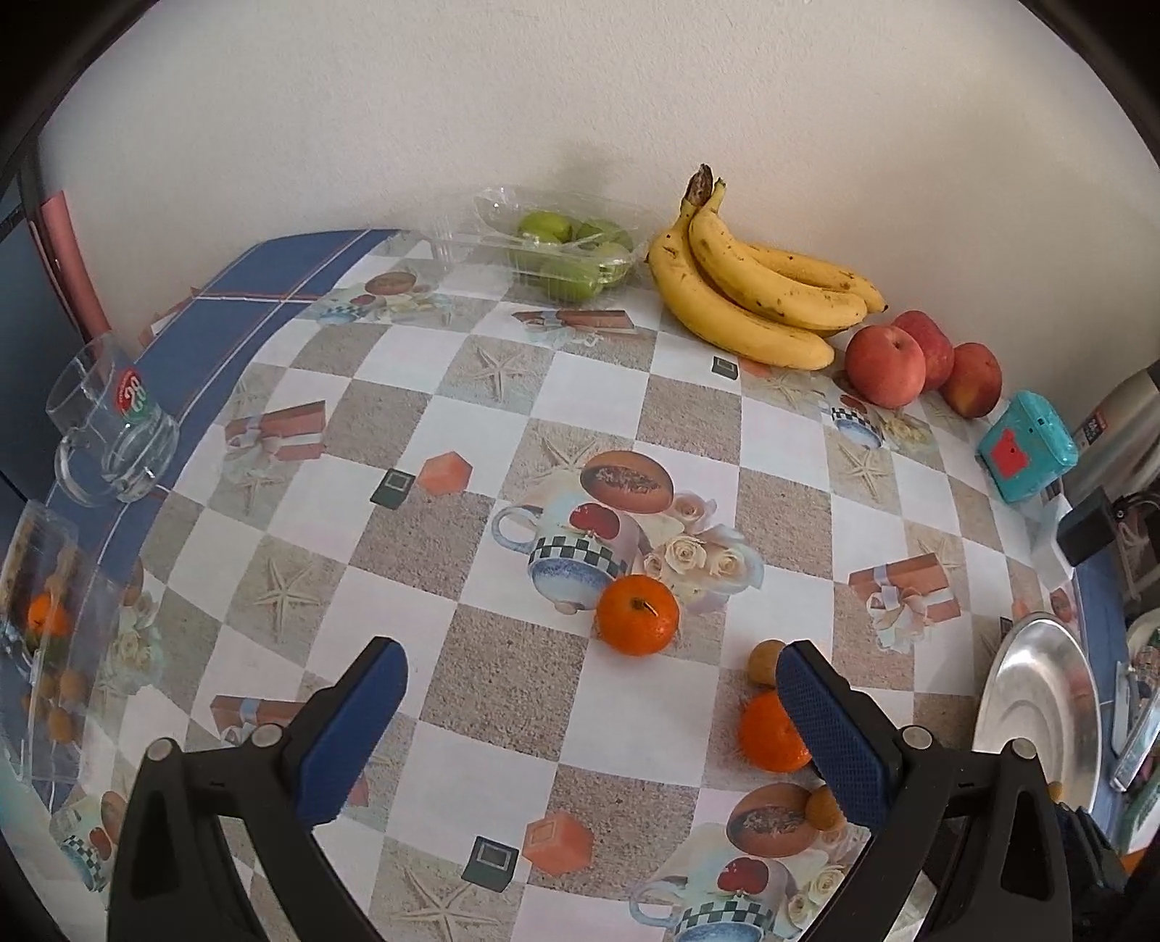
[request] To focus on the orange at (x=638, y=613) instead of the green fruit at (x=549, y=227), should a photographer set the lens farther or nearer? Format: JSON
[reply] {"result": "nearer"}
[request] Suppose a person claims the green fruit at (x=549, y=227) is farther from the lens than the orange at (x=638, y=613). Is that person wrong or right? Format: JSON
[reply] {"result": "right"}
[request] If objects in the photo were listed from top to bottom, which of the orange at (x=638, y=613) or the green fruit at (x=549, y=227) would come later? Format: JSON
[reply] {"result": "the orange"}
